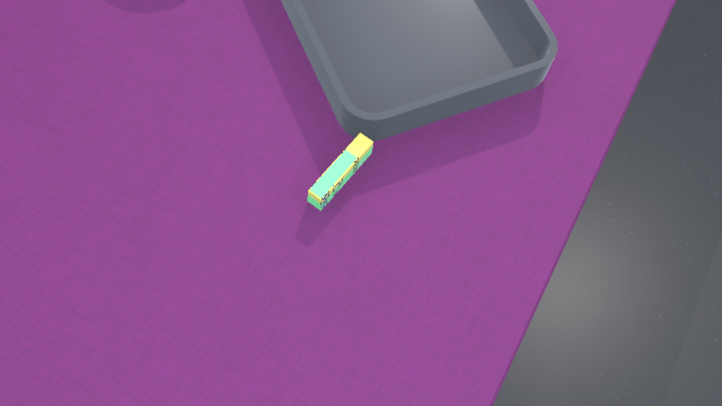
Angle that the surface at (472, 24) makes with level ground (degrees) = 0
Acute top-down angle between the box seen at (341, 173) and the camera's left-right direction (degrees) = 53
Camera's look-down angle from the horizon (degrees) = 64
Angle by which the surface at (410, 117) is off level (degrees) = 90
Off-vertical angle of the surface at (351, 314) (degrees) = 90
